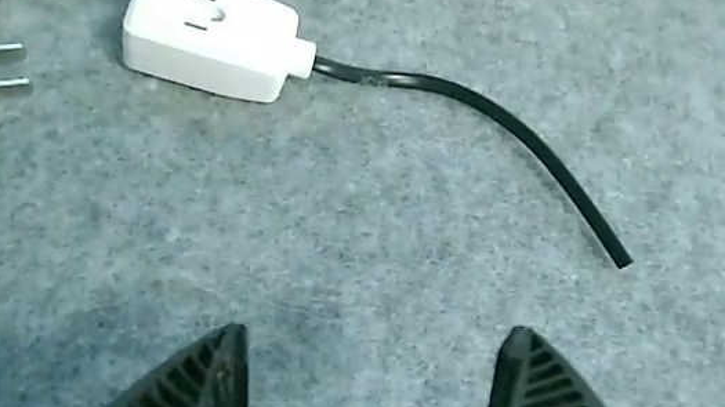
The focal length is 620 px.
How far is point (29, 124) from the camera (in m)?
0.19
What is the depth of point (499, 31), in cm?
23.8
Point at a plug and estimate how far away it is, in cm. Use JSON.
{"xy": [198, 31], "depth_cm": 18.8}
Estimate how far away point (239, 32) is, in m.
0.19
